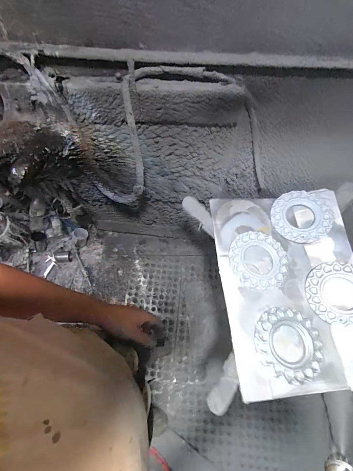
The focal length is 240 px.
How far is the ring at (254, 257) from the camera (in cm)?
65.4
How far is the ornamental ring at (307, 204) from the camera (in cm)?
70.5
